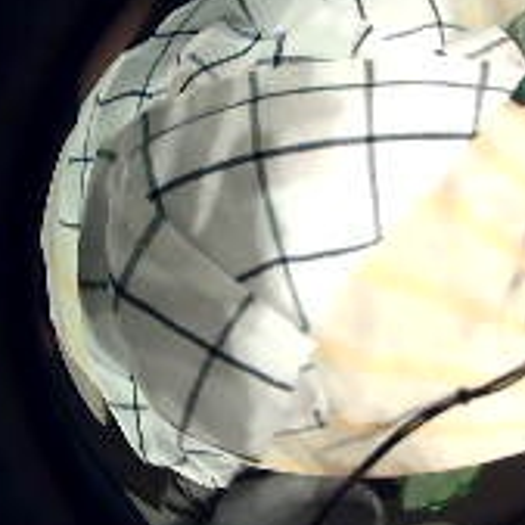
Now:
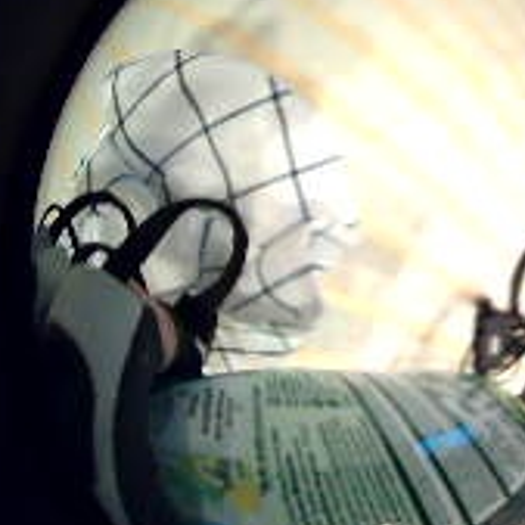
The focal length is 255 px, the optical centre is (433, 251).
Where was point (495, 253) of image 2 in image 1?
out of view
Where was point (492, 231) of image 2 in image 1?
out of view
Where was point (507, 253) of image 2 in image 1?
out of view
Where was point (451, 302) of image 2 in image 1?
out of view
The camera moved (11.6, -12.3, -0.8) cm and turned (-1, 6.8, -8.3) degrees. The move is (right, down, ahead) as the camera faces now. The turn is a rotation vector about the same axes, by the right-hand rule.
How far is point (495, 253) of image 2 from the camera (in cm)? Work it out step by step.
Match in image 1: out of view, so can't triangulate
Depth ≈ 28.7 cm
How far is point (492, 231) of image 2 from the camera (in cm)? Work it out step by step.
Match in image 1: out of view, so can't triangulate
Depth ≈ 27.9 cm
